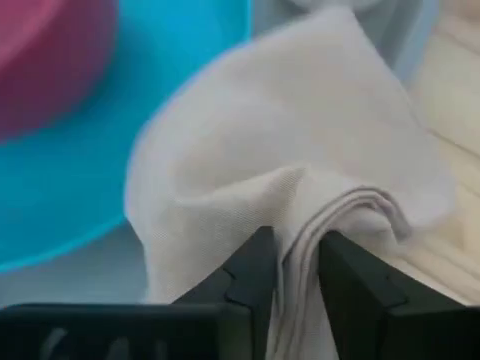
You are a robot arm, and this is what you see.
### How far sideways must you move the gripper to be aligned with the beige napkin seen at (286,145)?
0.2cm to the left

### Going 5cm along the direction the fingers point: short of the beige napkin still? Yes or no?
no

